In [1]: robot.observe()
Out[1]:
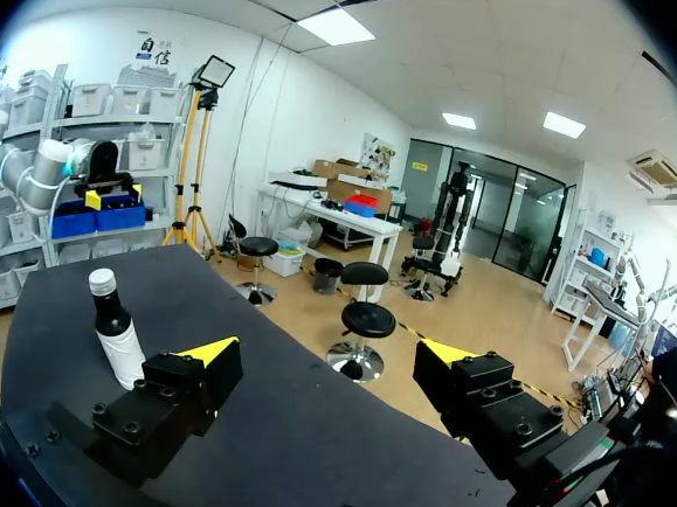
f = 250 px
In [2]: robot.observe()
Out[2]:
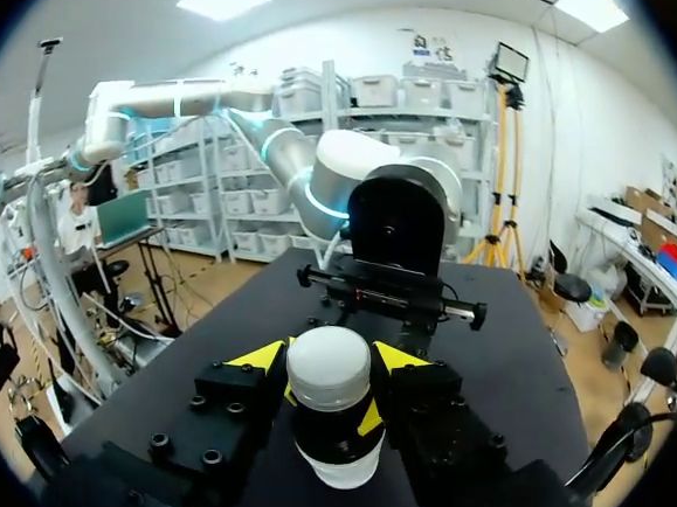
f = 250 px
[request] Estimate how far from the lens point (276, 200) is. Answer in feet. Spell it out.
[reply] six feet
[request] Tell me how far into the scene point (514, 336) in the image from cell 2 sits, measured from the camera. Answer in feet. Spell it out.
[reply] one foot
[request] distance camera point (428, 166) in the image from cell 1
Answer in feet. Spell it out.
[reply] seventeen feet
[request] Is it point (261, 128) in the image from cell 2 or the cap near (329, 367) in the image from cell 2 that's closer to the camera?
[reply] the cap near (329, 367) in the image from cell 2
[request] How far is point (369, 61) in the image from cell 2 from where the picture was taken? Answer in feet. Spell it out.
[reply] six feet
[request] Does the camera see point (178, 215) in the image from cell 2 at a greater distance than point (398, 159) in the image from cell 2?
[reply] yes
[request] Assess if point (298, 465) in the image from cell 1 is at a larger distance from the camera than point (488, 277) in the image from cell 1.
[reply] no
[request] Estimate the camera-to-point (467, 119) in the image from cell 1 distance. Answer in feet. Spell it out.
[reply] eleven feet
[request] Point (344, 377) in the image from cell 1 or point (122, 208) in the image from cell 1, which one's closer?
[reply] point (344, 377) in the image from cell 1
